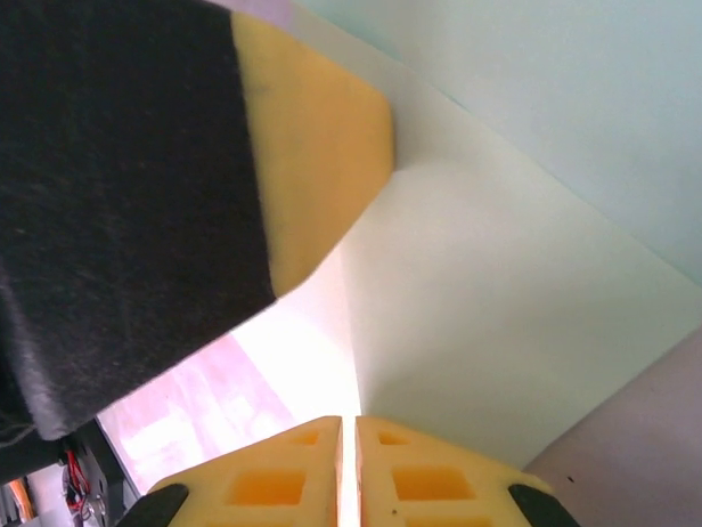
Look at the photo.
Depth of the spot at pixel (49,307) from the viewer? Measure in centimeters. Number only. 4.4
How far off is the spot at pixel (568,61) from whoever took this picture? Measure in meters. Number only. 0.065
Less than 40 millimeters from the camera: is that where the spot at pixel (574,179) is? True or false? False
